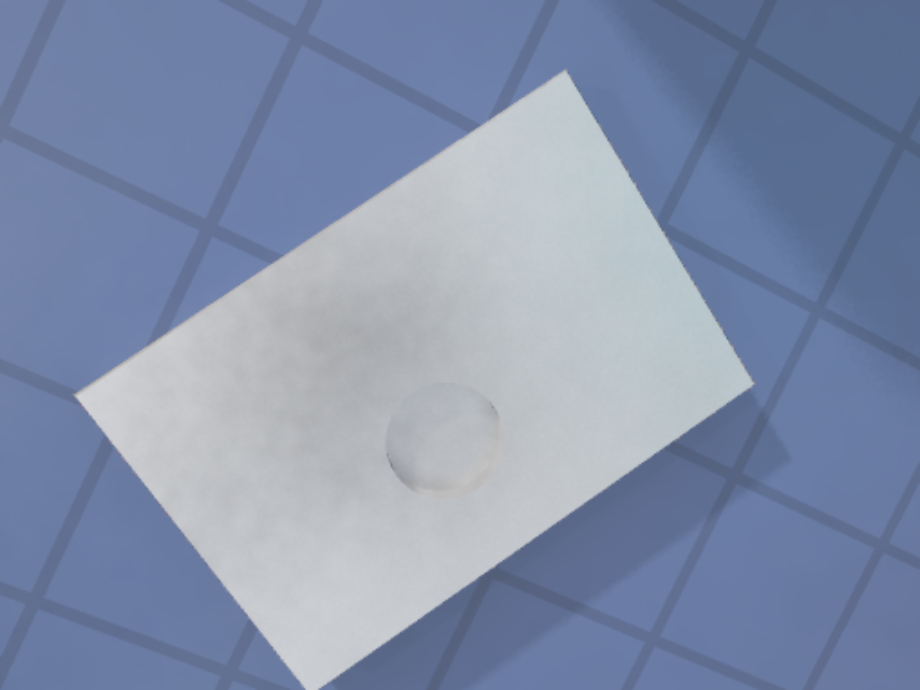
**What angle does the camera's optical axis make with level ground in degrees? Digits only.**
80

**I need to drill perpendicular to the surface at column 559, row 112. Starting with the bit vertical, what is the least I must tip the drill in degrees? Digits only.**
0

